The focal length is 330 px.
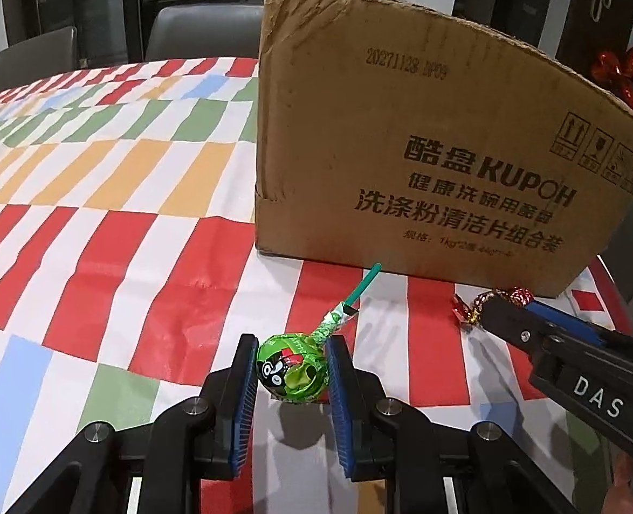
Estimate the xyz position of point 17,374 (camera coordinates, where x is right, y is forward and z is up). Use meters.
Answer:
(-0.164, 0.118, -0.065)

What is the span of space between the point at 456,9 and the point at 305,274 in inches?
160.37

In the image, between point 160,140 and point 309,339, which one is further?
point 160,140

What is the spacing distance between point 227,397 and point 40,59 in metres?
0.920

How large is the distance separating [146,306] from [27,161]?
0.276 m

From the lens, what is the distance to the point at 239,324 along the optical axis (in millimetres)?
168

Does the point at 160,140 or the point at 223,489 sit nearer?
the point at 223,489

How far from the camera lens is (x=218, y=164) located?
0.872 feet

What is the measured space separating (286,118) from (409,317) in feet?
0.415

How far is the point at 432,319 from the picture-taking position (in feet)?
0.612

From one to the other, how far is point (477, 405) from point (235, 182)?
0.746 feet

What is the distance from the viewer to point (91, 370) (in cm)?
13.4

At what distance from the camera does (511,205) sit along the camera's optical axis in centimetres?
15.2

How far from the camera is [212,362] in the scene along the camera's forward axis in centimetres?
15.1

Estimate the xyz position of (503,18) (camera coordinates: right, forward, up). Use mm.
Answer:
(1835, 2164, 2254)

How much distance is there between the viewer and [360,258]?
0.644ft

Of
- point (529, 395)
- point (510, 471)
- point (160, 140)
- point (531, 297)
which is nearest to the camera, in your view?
point (510, 471)

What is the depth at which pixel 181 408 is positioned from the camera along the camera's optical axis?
7.3cm

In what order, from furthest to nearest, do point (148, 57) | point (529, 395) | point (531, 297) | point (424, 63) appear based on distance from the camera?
1. point (148, 57)
2. point (531, 297)
3. point (529, 395)
4. point (424, 63)

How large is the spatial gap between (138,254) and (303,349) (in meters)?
0.142

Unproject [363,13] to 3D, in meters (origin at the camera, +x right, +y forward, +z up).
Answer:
(0.019, 0.096, 0.089)

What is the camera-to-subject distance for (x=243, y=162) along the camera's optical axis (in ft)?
0.891

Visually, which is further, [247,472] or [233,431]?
[247,472]
